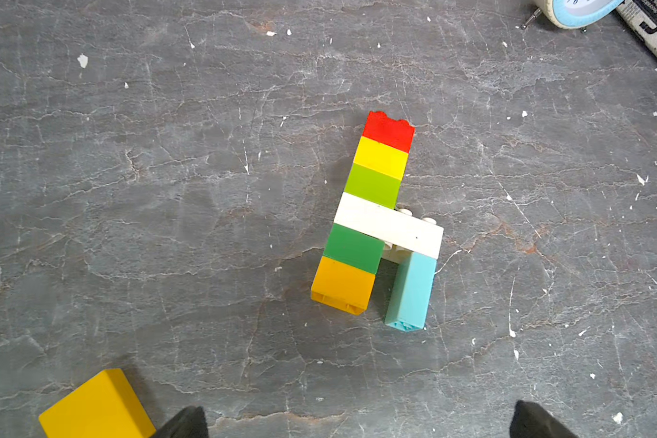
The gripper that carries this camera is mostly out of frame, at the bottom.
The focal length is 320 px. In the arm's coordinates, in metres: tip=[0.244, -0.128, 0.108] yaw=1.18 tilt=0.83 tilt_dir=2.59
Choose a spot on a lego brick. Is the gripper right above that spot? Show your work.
Lego brick: at (95, 424)
Where the gripper would land: (330, 399)
Error right in the picture ≈ -0.113 m
Error up in the picture ≈ -0.007 m
Picture right, in the arm's axes = (cos(yaw), sin(yaw)) = (cos(1.18), sin(1.18)) = (0.381, 0.925)
Picture up, in the arm's axes = (-sin(yaw), cos(yaw)) = (-0.925, 0.381)
Move = error right × picture right + error up × picture up = -0.113 × (0.381, 0.925) + (-0.007) × (-0.925, 0.381) = (-0.037, -0.107) m
Goal = tip + move = (0.244, -0.128) + (-0.037, -0.107) = (0.207, -0.235) m
Distance to move = √((-0.037)² + (-0.107)²) = 0.113 m
Lined up (within 0.02 m)? 0.113 ≥ 0.02, so no
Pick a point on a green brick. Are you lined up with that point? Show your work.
Green brick: at (352, 248)
Where the gripper would land: (330, 399)
Error right in the picture ≈ 0.007 m
Error up in the picture ≈ 0.075 m
Picture right, in the arm's axes = (cos(yaw), sin(yaw)) = (cos(1.18), sin(1.18)) = (0.381, 0.925)
Picture up, in the arm's axes = (-sin(yaw), cos(yaw)) = (-0.925, 0.381)
Move = error right × picture right + error up × picture up = 0.007 × (0.381, 0.925) + 0.075 × (-0.925, 0.381) = (-0.067, 0.035) m
Goal = tip + move = (0.244, -0.128) + (-0.067, 0.035) = (0.177, -0.093) m
Distance to move = √((-0.067)² + 0.035²) = 0.076 m
Lined up (within 0.02 m)? 0.076 ≥ 0.02, so no
